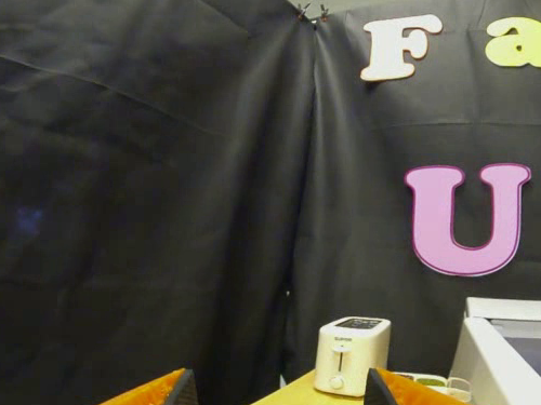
the surface at (432, 315) depth = 28.4 inches
range the surface at (10, 310) to the surface at (432, 315) = 33.9 inches
the surface at (268, 18) depth value = 37.7 inches
camera-to-surface at (475, 286) distance = 26.4 inches
the surface at (281, 179) depth estimate = 35.8 inches
more distant: the surface at (127, 110) or the surface at (10, 310) = the surface at (127, 110)
